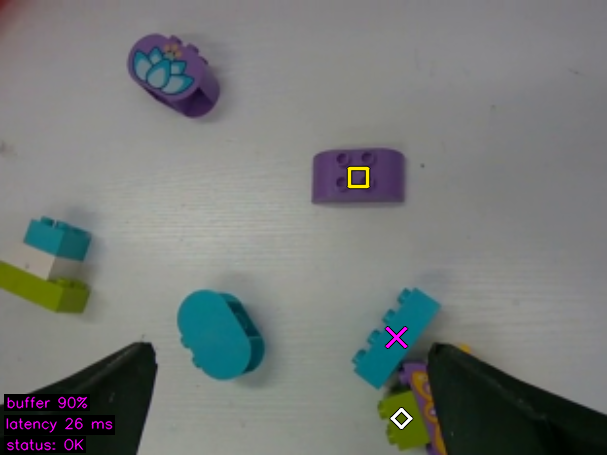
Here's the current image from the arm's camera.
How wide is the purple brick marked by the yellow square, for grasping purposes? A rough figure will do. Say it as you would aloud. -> Three centimetres
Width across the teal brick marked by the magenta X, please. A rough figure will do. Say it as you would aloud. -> Two centimetres
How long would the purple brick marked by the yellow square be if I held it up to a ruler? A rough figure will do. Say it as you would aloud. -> Six centimetres
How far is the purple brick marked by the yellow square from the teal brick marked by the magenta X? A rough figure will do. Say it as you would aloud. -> Eleven centimetres
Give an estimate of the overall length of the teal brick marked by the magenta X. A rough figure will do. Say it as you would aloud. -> Six centimetres
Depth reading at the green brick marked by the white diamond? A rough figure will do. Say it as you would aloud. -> Twenty-eight centimetres
